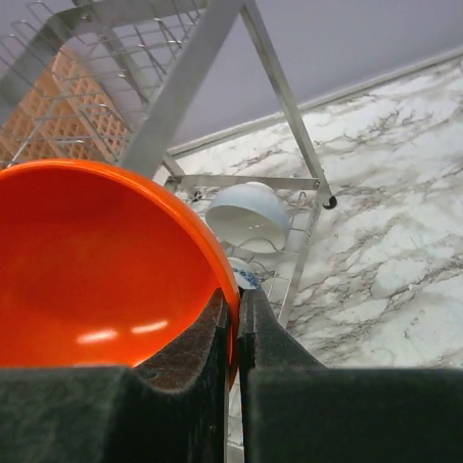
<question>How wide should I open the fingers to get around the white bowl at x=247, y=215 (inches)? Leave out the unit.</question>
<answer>4.2</answer>
